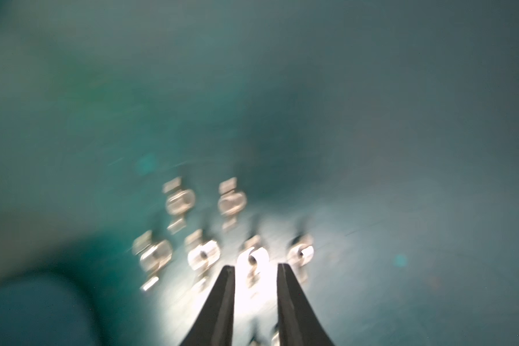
Say the depth of the wing nut at (257,255). (Unit: inches) Roughly is fine. Tell me briefly.
Answer:
Depth: 6in.
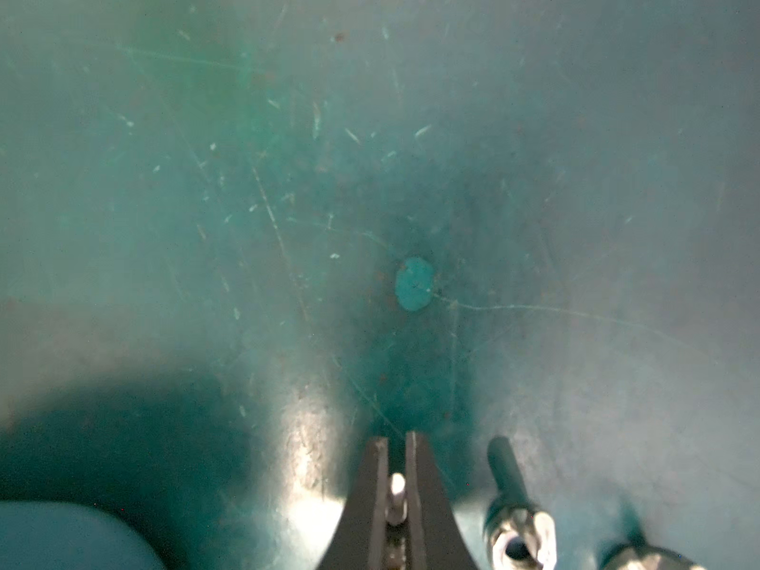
Say the depth of the wing nut at (396,485). (Unit: inches) Roughly is fine. Tell me briefly.
Answer:
Depth: 3in.
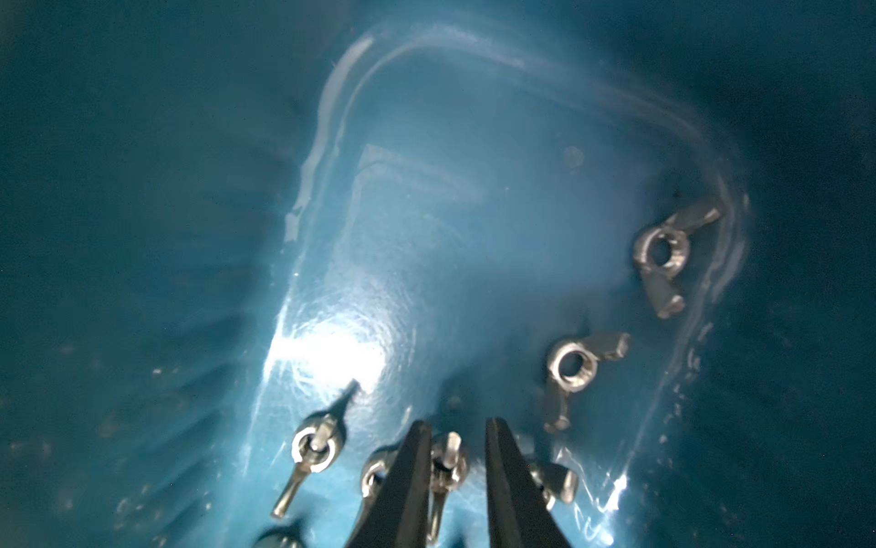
Say the depth of the storage box at (426,237). (Unit: inches) Roughly is fine. Tell me briefly.
Answer:
Depth: 4in.
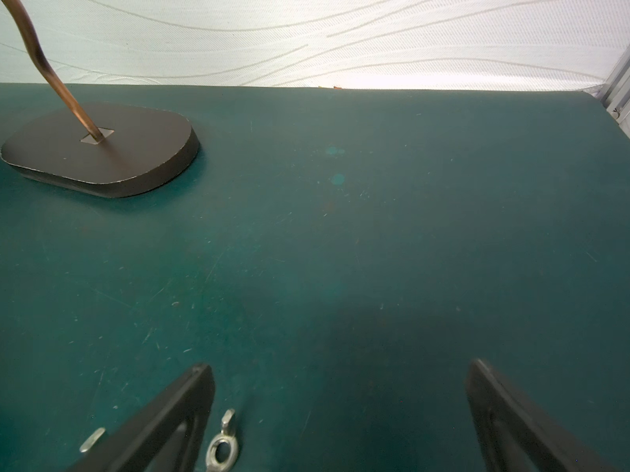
Say the depth of the hook stand at (100,149). (Unit: inches) Roughly is fine. Tell me briefly.
Answer:
Depth: 11in.
